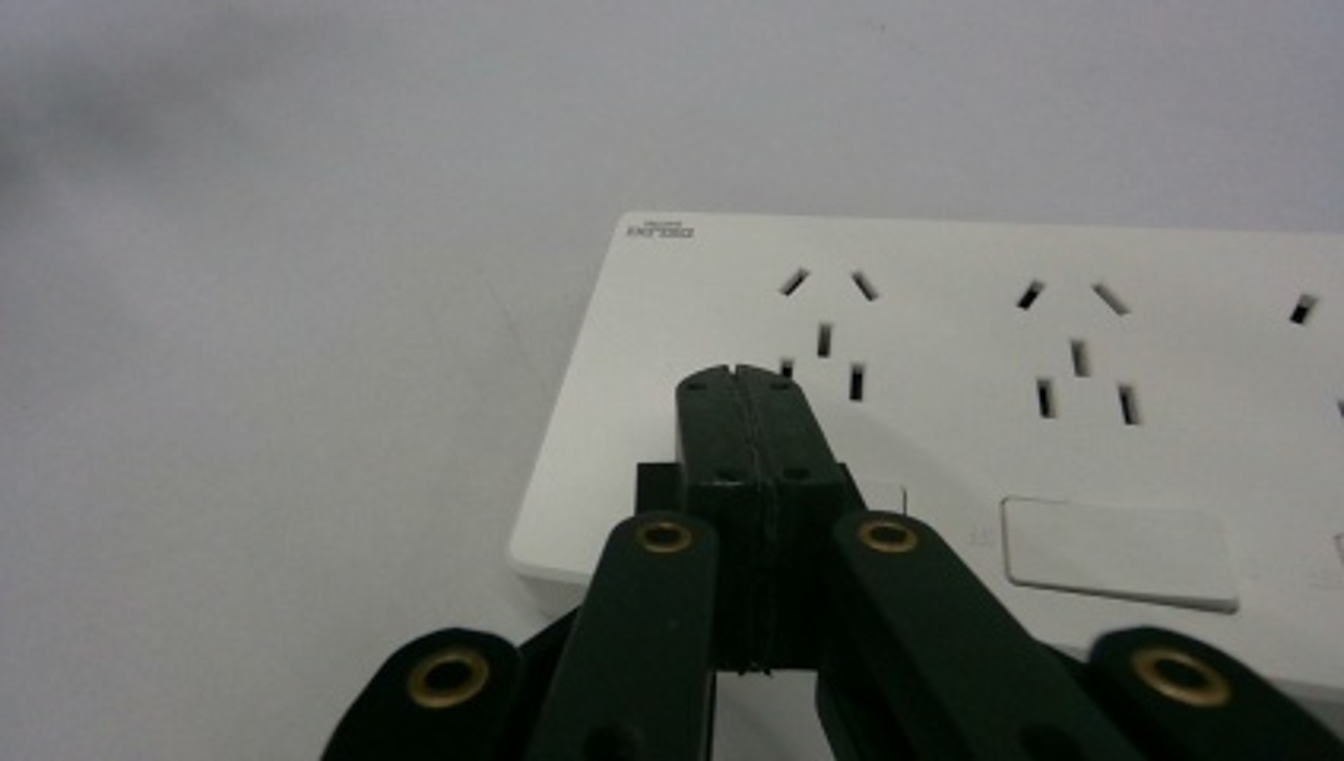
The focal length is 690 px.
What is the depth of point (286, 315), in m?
0.187
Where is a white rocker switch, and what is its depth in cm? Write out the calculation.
Position in the image: (1117, 550)
Edge pixels: (1114, 596), (1123, 507)
Apparent span = √((1123 − 1114)² + (596 − 507)²) = 89 px
True span ≈ 1.4 cm
Depth = focal length × true span / apparent span = 690 × 1.4 / 89 = 10.9 cm
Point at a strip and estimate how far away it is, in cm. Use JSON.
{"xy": [984, 350], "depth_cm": 12.2}
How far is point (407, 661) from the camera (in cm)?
5.8
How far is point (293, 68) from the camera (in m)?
0.268
